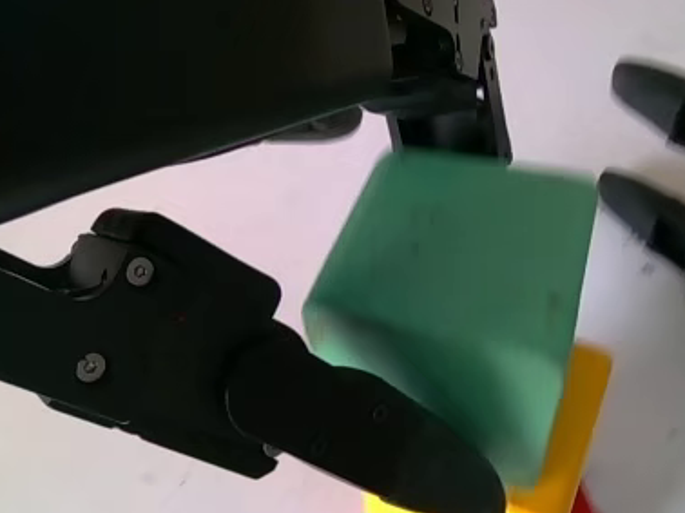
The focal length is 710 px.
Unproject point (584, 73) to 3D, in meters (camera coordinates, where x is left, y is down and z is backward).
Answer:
(-0.139, -0.106, -0.409)

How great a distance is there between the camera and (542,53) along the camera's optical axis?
1.395 feet

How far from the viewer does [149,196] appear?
369 millimetres

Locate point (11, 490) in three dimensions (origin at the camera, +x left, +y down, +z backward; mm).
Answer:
(126, 89, -267)

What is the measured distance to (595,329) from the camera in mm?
293

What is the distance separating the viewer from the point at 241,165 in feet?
1.249

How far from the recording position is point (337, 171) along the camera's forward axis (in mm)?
372

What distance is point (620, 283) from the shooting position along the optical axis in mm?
308

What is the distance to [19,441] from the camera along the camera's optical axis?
0.281m

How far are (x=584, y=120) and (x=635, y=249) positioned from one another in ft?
0.307

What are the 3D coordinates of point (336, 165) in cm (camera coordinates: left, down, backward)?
(0.3, -4.8, -37.4)

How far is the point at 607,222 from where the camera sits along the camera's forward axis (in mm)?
331

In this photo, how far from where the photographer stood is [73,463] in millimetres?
273
